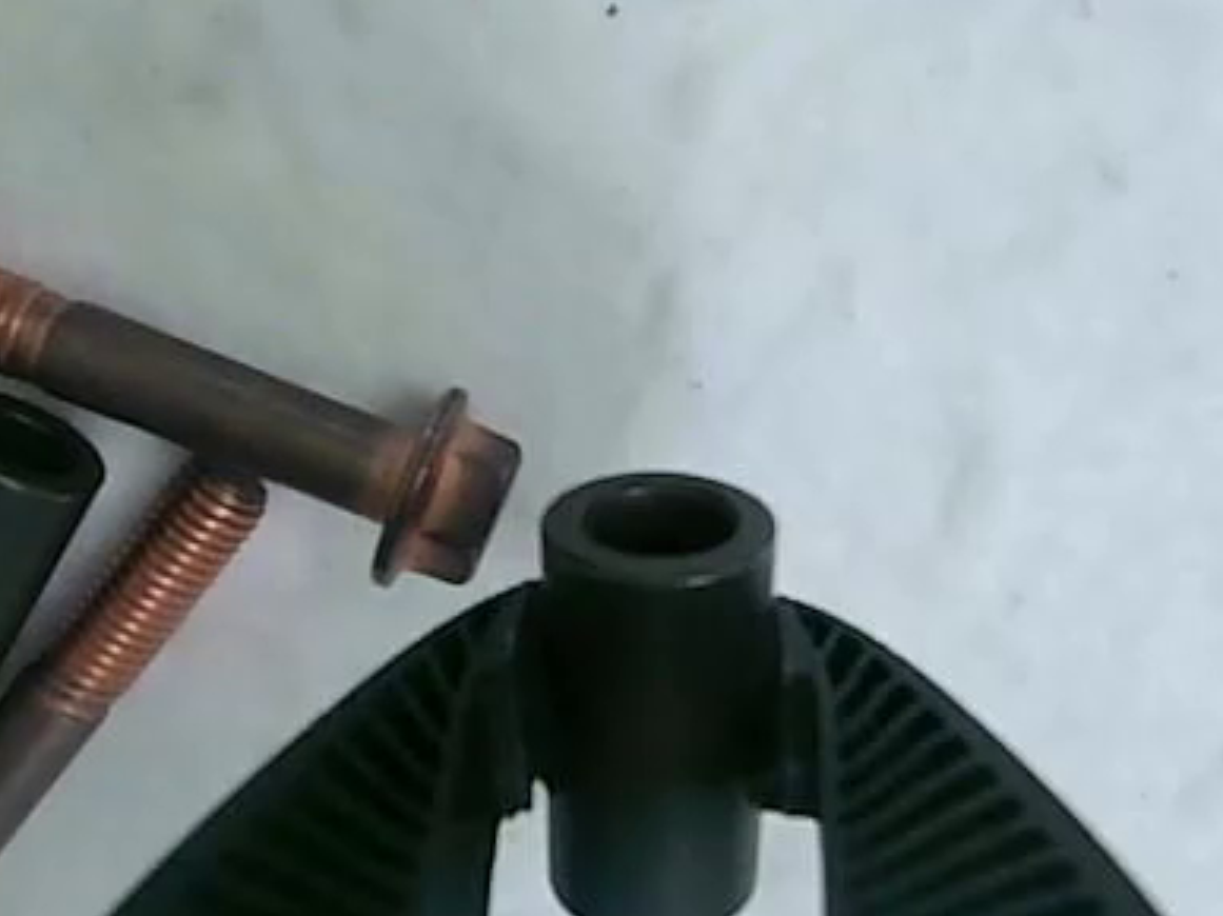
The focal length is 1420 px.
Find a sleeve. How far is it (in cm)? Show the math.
Pixel: (658, 772)
Endpoints: (521, 697), (786, 717)
Size in pixels = √((786 − 521)² + (717 − 697)²) = 266 px
Real size ≈ 2.3 cm
Distance from the camera = focal length × real size / size in pixels = 1420 × 2.3 / 266 = 12.3 cm
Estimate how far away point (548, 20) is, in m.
0.135
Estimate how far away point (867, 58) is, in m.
0.138
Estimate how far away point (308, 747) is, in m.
0.106
